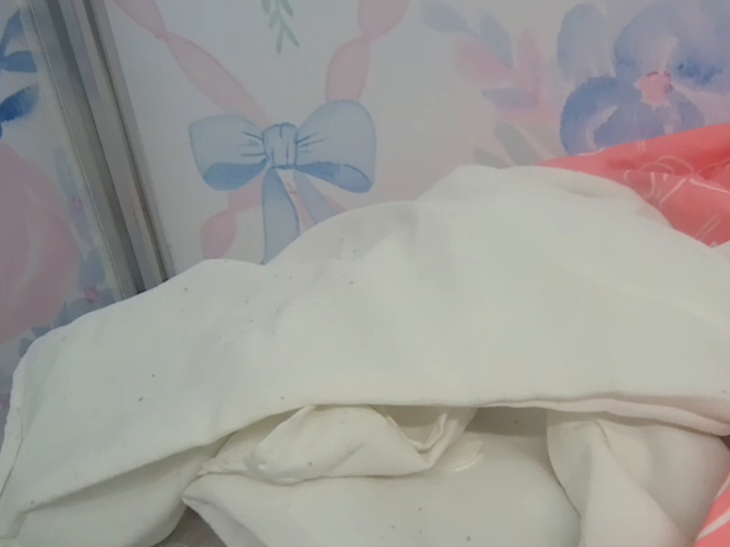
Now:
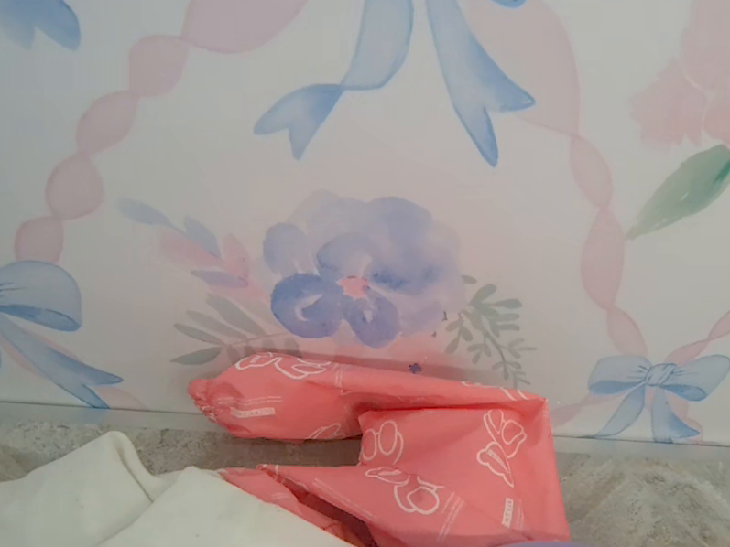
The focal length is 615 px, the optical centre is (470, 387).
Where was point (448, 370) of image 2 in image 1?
out of view
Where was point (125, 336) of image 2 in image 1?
[412, 193]
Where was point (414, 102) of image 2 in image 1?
out of view
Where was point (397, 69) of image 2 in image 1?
out of view
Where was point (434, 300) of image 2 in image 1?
out of view
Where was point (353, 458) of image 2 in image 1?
hidden
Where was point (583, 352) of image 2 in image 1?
out of view
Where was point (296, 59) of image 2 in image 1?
out of view
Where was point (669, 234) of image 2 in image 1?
out of view
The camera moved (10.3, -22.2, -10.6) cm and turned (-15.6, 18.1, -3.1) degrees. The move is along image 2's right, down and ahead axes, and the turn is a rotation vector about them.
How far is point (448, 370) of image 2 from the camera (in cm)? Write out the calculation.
In image 1: out of view, so can't triangulate
Depth ≈ 55.6 cm
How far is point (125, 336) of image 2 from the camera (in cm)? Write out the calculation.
In image 1: (412, 193)
Lens distortion: small, but non-square pixels can throw off triangulation
Depth ≈ 48.3 cm
